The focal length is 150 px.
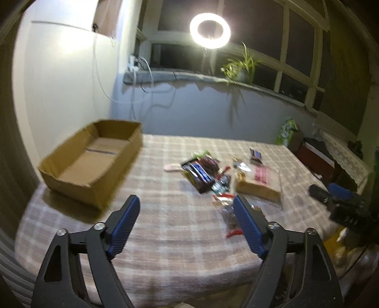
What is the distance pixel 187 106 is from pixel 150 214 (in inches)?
28.24

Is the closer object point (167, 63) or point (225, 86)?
point (225, 86)

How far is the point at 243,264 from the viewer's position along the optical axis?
0.530ft

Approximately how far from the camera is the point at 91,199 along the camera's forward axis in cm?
18.7

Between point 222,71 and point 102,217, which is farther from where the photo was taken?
point 222,71

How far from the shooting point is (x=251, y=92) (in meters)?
0.788

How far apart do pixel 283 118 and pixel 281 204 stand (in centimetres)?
88.5

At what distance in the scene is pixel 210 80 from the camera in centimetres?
73.5

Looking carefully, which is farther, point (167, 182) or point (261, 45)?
point (261, 45)

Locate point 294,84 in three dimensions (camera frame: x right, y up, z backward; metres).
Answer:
(1.463, 1.004, -1.415)

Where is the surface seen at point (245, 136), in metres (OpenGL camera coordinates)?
(0.407, 0.148, -0.951)

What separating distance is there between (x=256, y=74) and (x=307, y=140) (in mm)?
1001

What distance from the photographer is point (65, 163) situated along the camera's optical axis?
0.865 ft

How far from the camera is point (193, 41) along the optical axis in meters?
1.146

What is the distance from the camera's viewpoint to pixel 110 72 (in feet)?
1.906

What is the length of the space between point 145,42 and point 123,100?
88.1cm

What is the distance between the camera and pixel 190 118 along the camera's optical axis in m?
0.862
